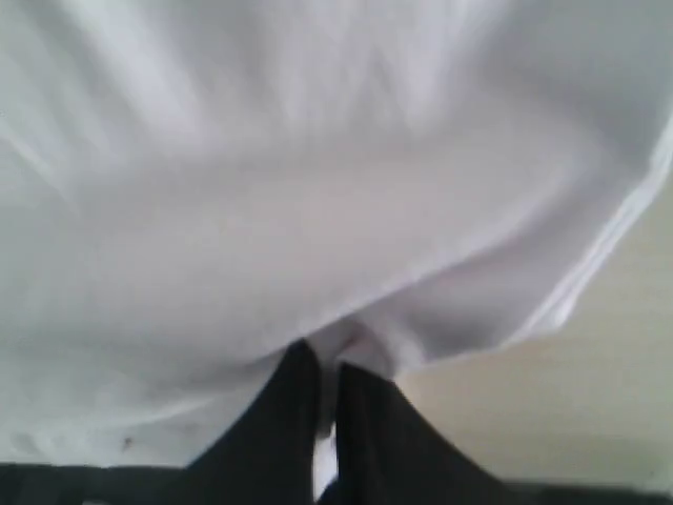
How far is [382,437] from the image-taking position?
7.5 centimetres

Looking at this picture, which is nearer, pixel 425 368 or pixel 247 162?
pixel 247 162

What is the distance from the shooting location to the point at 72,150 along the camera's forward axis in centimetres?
9.0

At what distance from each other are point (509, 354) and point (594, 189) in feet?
0.15

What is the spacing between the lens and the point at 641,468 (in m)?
0.16

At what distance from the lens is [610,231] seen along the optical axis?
0.300ft

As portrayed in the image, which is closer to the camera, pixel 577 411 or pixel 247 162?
pixel 247 162

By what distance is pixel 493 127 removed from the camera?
0.08 meters

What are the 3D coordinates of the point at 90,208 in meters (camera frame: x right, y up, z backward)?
(-0.046, 0.004, -0.098)

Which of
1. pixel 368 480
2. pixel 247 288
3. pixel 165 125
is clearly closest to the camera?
pixel 368 480

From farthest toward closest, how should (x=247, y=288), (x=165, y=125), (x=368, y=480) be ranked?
(x=247, y=288)
(x=165, y=125)
(x=368, y=480)

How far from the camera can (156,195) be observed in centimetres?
9.5

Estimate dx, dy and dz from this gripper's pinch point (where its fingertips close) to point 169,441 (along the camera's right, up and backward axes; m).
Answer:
(-0.050, -0.032, -0.039)

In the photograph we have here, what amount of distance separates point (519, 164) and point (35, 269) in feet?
0.32

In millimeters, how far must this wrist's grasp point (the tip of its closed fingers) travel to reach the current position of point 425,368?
22

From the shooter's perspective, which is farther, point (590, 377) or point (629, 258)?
point (590, 377)

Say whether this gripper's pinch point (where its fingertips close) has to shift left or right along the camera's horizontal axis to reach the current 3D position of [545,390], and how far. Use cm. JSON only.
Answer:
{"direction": "right", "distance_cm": 5.2}

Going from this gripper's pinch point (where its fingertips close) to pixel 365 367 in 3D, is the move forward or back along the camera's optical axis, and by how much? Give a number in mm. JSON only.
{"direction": "back", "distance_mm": 23}

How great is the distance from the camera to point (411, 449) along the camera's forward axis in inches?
2.83

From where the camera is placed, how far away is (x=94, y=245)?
103 mm

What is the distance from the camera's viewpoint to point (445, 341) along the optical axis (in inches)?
4.52

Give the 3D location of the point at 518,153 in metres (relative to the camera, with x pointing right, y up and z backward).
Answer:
(0.030, 0.013, -0.085)

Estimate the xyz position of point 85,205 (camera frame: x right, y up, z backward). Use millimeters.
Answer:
(-46, 5, -97)

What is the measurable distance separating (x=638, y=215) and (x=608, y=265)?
1.3 centimetres

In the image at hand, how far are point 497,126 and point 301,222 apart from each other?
3.8 centimetres

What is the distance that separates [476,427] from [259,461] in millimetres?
92
